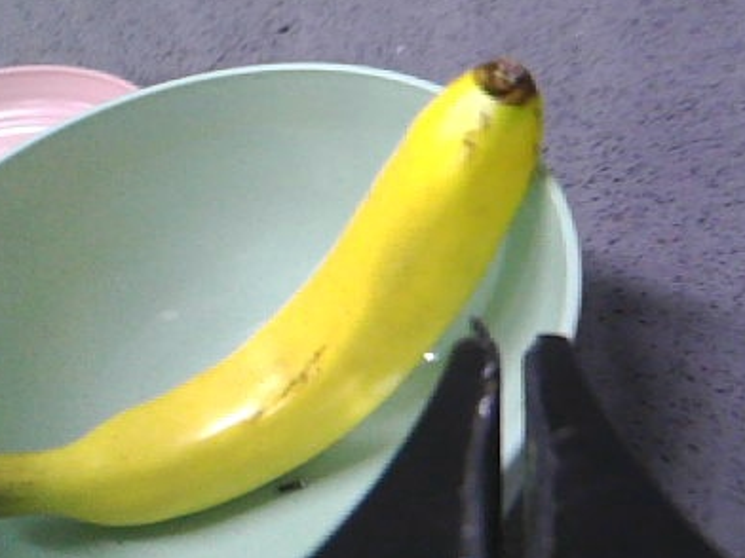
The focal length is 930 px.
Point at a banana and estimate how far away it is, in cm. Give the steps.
Position in the image: (320, 342)
Edge pixels: (65, 517), (538, 149)
Apparent span = √((538 - 65)² + (517 - 149)²) = 599 px
True span ≈ 16.6 cm
Distance from the camera = focal length · true span / apparent span = 930 · 16.6 / 599 = 25.8 cm
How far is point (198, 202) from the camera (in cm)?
32.7
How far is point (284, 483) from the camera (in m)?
0.29
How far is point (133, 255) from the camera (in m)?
0.32
